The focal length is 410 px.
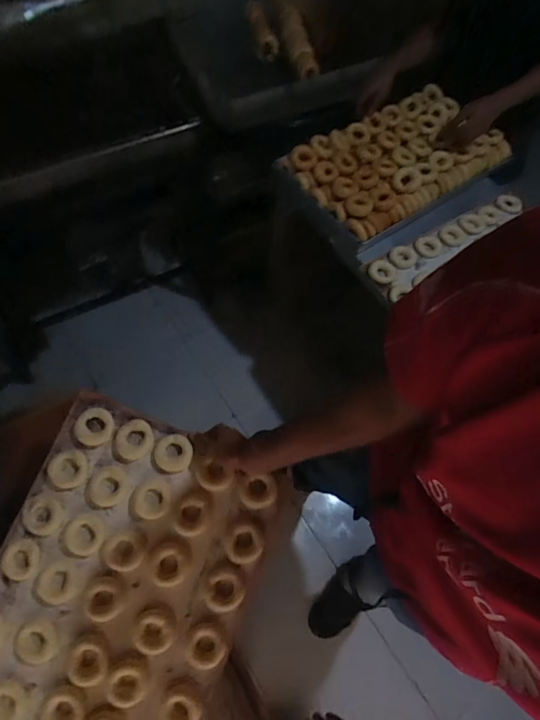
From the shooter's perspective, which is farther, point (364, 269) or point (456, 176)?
point (456, 176)

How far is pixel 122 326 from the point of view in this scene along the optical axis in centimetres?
185.6

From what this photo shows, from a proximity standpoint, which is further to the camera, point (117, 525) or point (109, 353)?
point (109, 353)

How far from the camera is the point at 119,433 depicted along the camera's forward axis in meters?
0.74

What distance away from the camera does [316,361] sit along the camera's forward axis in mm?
1684

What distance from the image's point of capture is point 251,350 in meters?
1.76

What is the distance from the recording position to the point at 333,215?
1084mm

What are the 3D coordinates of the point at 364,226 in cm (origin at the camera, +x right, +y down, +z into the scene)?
(24.1, -34.0, 104.7)

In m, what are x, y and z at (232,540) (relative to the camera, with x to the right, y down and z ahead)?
(-0.065, 0.313, 0.710)

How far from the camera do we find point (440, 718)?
1257mm

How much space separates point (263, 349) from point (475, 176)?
972mm

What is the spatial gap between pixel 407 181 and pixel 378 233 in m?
0.17

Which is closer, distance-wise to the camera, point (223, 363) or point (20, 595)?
point (20, 595)

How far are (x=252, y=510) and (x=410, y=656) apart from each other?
3.653 ft

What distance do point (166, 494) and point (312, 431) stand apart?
11.33 inches

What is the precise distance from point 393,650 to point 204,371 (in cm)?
125.8

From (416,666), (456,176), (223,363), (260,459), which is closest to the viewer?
(260,459)

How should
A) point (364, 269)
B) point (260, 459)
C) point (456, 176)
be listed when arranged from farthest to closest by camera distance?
point (456, 176)
point (364, 269)
point (260, 459)

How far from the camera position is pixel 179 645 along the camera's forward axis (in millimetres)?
678

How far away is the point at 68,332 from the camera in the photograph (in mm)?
1765

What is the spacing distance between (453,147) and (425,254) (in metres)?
0.35

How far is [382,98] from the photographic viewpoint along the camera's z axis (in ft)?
3.89

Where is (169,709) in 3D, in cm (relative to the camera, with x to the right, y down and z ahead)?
(-16.1, 56.1, 65.6)
